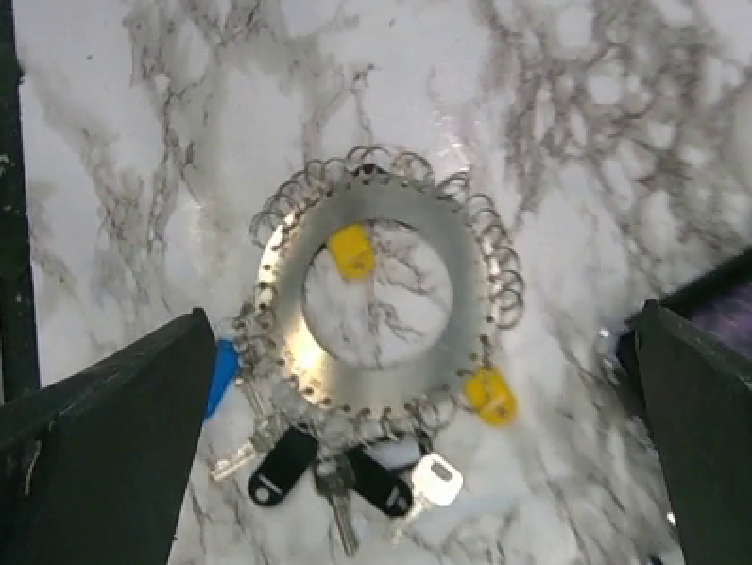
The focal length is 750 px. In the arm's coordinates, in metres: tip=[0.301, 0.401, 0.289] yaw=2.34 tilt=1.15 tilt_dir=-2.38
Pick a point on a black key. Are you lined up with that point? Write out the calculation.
Black key: at (295, 450)
Where the gripper would land if it went straight down: (438, 402)
Error right in the image ≈ -0.077 m
Error up in the image ≈ -0.026 m
Image right, in the arm's axes = (cos(yaw), sin(yaw)) = (cos(2.34), sin(2.34)) = (-0.696, 0.718)
Image up, in the arm's axes = (-sin(yaw), cos(yaw)) = (-0.718, -0.696)
Move = error right * image right + error up * image up = -0.077 * (-0.696, 0.718) + (-0.026) * (-0.718, -0.696) = (0.072, -0.037) m
Target = tip + move = (0.301, 0.401) + (0.072, -0.037) = (0.373, 0.364) m
Distance to move = sqrt(0.072^2 + (-0.037)^2) = 0.081 m
Lined up (within 0.02 m)? 0.081 >= 0.02, so no
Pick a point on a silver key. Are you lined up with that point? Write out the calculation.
Silver key: at (435, 479)
Where the gripper would land if it went straight down: (438, 402)
Error right in the image ≈ -0.001 m
Error up in the image ≈ -0.040 m
Image right, in the arm's axes = (cos(yaw), sin(yaw)) = (cos(2.34), sin(2.34)) = (-0.696, 0.718)
Image up, in the arm's axes = (-sin(yaw), cos(yaw)) = (-0.718, -0.696)
Move = error right * image right + error up * image up = -0.001 * (-0.696, 0.718) + (-0.040) * (-0.718, -0.696) = (0.029, 0.027) m
Target = tip + move = (0.301, 0.401) + (0.029, 0.027) = (0.330, 0.428) m
Distance to move = sqrt(0.029^2 + 0.027^2) = 0.040 m
Lined up (within 0.02 m)? 0.040 >= 0.02, so no
